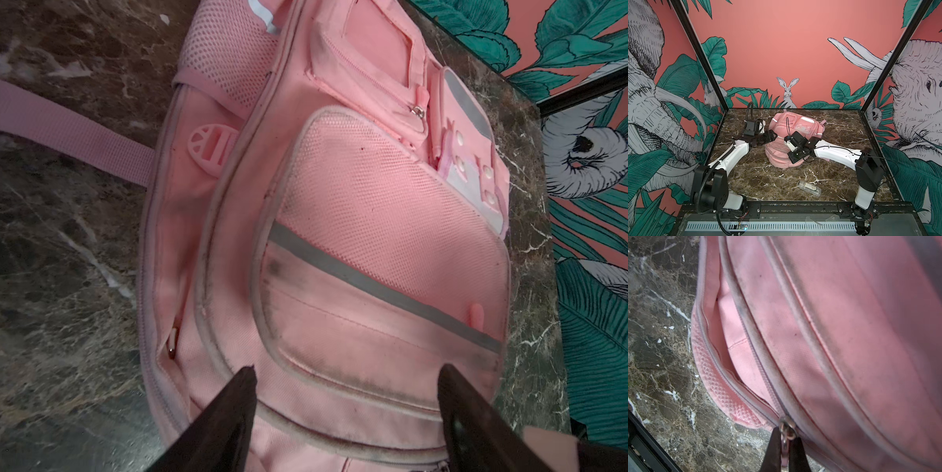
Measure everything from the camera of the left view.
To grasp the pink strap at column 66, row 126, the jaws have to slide left.
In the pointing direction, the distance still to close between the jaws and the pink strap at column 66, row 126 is 11 centimetres.
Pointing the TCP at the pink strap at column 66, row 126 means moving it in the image up.
